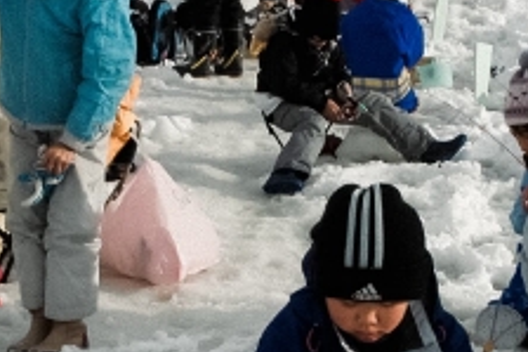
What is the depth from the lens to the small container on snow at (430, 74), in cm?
869.5
